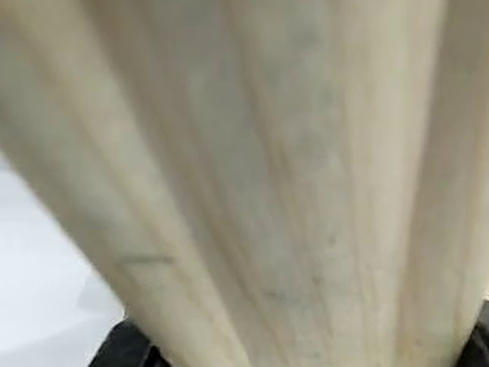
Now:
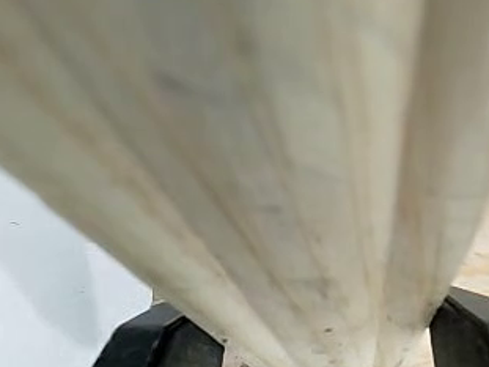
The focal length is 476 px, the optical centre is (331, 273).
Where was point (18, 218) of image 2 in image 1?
[93, 341]
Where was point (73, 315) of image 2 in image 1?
out of view
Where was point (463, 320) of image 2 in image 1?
on the gripper
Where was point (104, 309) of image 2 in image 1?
out of view
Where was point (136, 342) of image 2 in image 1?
on the gripper
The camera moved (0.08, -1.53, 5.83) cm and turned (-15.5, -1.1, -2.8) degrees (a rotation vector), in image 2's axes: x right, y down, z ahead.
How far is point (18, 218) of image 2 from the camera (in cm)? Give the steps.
In image 1: (93, 341)
Lens distortion: small
Without the rotation = (93, 341) rotated by (15.5, 1.1, 2.8) degrees = (104, 200)
Parallax in x = 104 - 18 = 86 px
Pixels from centre = 104 - 331 = -227 px
Depth = (focal length * move right - pixels from centre * move ahead) / parallax = (476 * 0.08 - (-227) * 5.83) / 86 = (38.08 - (-1323.41)) / 86 = 1361.49 / 86 = 15.8 cm
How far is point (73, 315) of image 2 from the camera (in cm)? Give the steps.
In image 1: out of view, so can't triangulate
Depth by eye ≈ 14.1 cm
